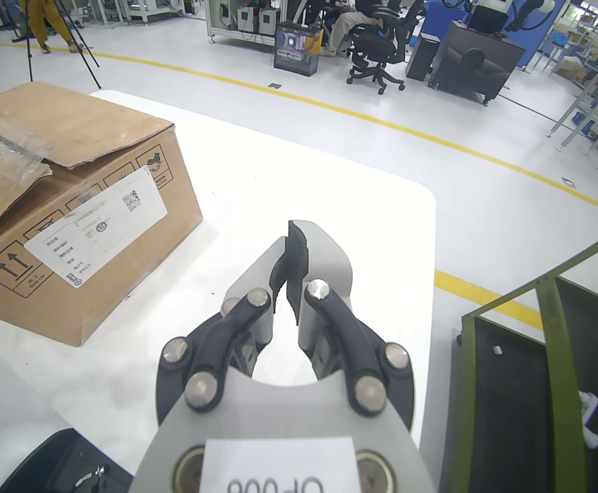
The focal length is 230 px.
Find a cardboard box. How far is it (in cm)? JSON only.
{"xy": [90, 221], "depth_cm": 21.1}
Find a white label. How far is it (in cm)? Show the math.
Location: (81, 242)
Endpoints: (49, 267), (156, 186)
Size in pixels = sqrt((156 - 49)**2 + (267 - 186)**2) = 134 px
Actual size ~ 12.7 cm
Distance = focal length * actual size / size in pixels = 230 * 12.7 / 134 = 21.8 cm
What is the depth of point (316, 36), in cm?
228.2
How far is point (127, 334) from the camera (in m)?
0.266
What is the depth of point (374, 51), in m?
2.333
